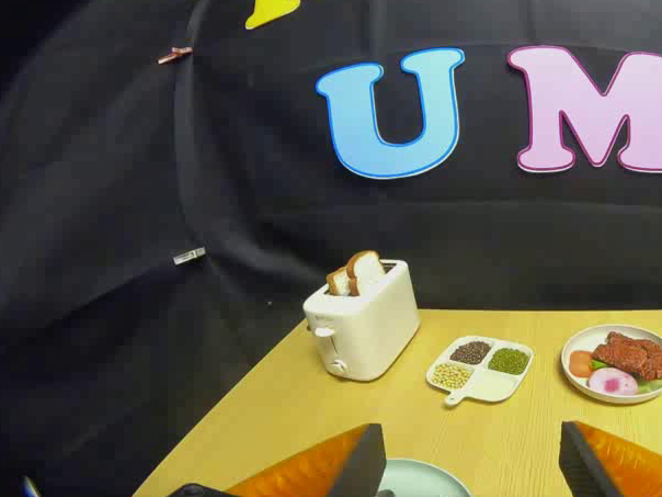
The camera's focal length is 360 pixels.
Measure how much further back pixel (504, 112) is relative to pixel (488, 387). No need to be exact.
My estimate is 12 centimeters.
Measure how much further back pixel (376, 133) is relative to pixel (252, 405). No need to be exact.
My estimate is 13 centimeters.
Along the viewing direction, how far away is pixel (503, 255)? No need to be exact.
70 centimeters from the camera.
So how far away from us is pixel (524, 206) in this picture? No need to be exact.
Around 64 centimeters.
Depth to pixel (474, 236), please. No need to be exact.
Looks like 72 centimeters.
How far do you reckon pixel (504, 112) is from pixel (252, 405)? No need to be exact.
Roughly 78 centimeters in a straight line.
